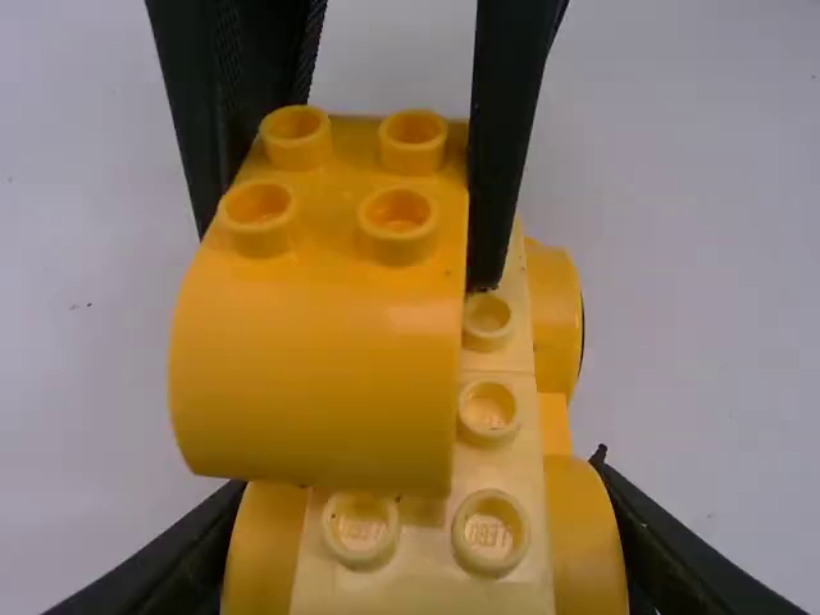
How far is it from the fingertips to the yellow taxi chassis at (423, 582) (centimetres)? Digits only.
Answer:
3.7
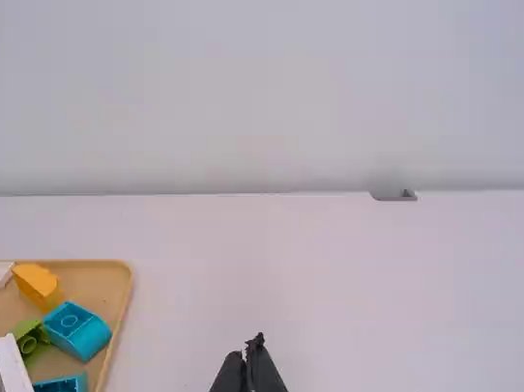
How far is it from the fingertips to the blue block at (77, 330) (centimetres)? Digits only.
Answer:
25.9
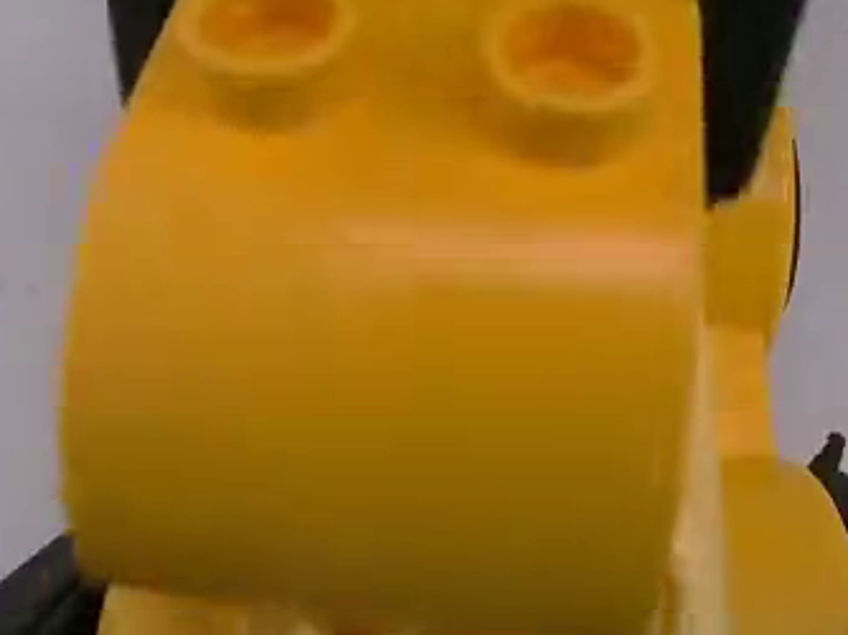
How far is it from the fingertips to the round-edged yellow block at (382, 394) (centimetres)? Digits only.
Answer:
5.0
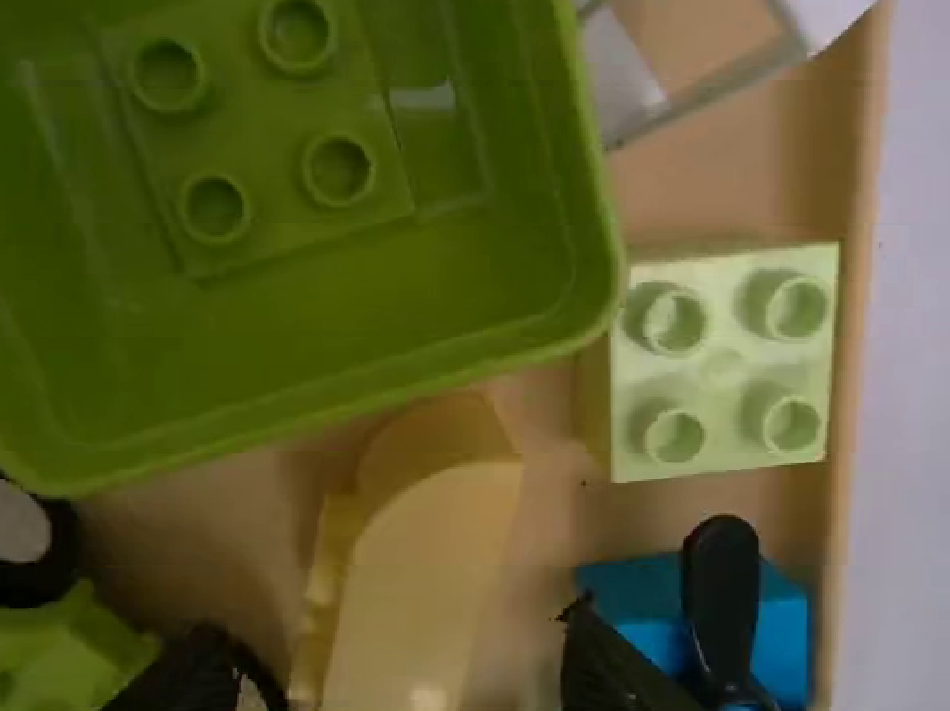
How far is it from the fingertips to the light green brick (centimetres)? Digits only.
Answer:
6.1
